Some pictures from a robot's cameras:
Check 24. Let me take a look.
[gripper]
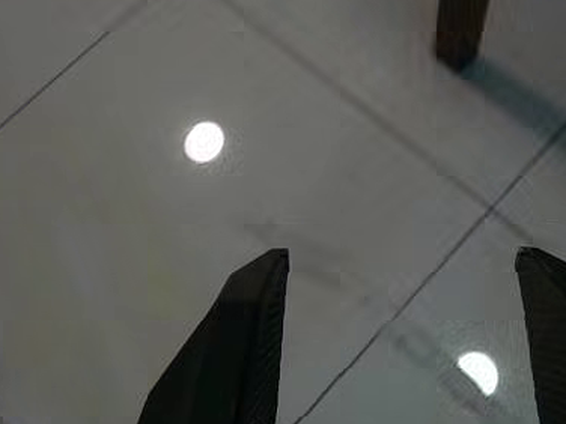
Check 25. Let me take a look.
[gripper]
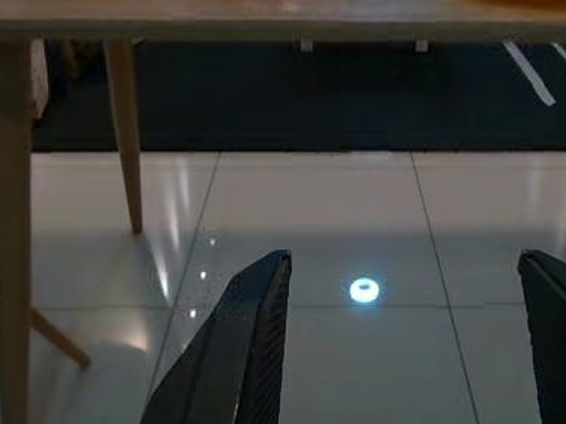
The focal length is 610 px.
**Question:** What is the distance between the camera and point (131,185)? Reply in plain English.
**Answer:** Along the camera's viewing axis, point (131,185) is 138.4 cm out.

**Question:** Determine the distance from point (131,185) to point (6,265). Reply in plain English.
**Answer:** The straight-line distance between point (131,185) and point (6,265) is 62.1 cm.

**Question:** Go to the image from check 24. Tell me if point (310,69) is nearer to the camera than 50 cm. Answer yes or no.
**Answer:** No.

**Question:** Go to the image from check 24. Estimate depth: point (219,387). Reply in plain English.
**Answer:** The estimated depth of point (219,387) from the camera is 7.8 cm.

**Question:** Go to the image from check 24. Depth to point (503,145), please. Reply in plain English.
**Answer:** The camera is separated from point (503,145) by 76.3 cm.

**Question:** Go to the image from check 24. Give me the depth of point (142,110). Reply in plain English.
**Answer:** The distance from the camera to point (142,110) comes out to 85.4 cm.

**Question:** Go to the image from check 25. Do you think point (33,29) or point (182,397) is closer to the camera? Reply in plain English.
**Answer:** The nearer to the camera, of point (33,29) and point (182,397), is point (182,397).

